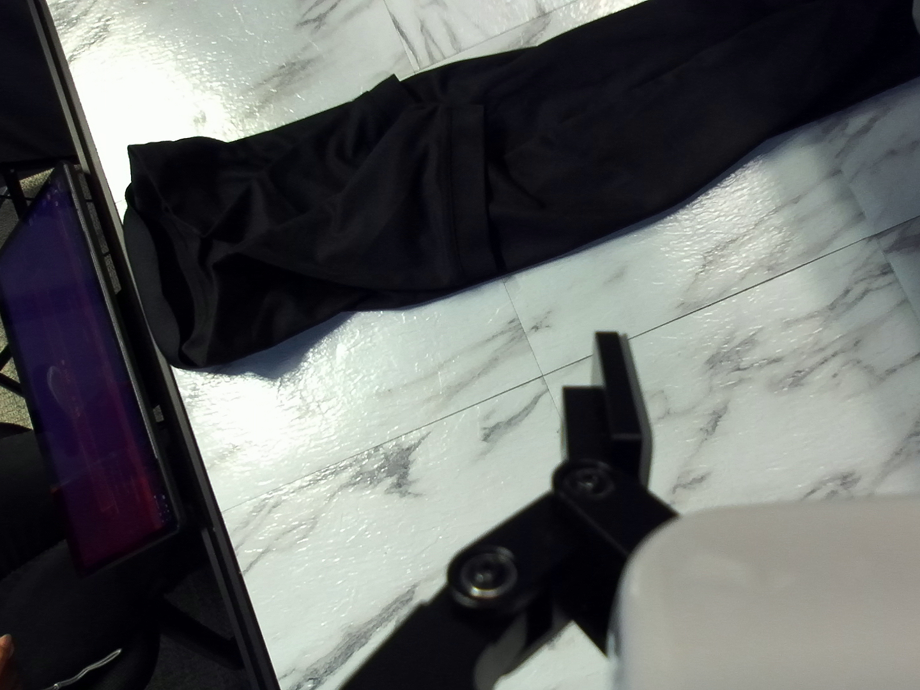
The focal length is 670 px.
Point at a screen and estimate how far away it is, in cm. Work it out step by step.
Position in the image: (84, 371)
Edge pixels: (31, 204), (134, 552)
Span in pixels = √((134 - 31)² + (552 - 204)²) = 363 px
True span ≈ 35.8 cm
Depth = focal length × true span / span in pixels = 670 × 35.8 / 363 = 66.1 cm
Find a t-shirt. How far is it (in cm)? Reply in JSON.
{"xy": [549, 153], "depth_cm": 59.0}
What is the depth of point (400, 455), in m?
0.582
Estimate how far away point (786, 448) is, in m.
0.557
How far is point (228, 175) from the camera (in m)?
0.591
